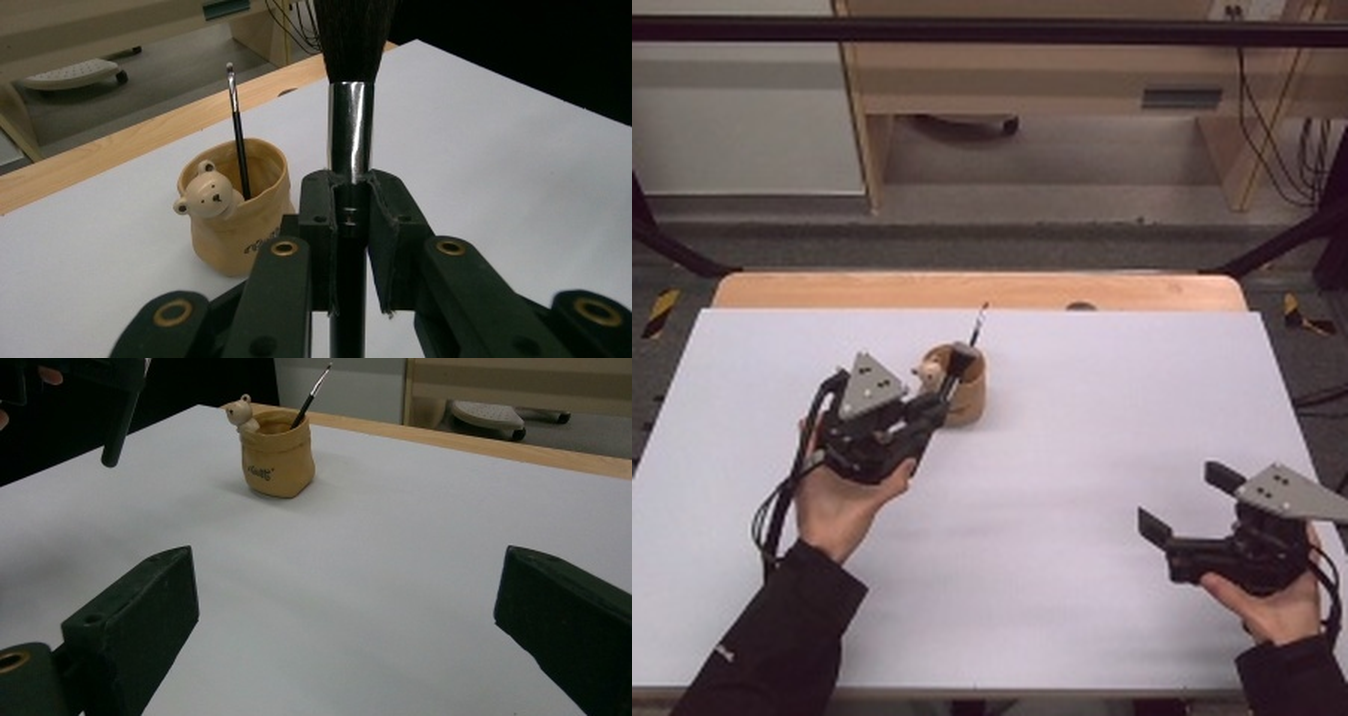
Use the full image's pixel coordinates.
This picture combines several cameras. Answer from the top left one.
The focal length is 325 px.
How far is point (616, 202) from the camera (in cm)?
30.1
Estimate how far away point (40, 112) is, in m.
1.504
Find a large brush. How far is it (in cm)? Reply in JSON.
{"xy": [350, 126], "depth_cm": 8.2}
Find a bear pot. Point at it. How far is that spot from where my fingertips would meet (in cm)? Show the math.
Where the fingertips would meet: at (344, 200), depth ~ 11.4 cm
Bear pot: at (237, 217), depth ~ 21.0 cm
Ahead = object depth - fingertip depth = 21.0 - 11.4 = 9.6 cm
Right of the fingertips ~ -6.1 cm
Down from the fingertips ~ 1.7 cm
Distance = sqrt(ahead**2 + right**2 + down**2) = sqrt(9.6**2 + (-6.1)**2 + 1.7**2) = 11.5 cm
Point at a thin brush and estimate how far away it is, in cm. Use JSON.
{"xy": [240, 134], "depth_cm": 24.9}
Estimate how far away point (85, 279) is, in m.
0.255
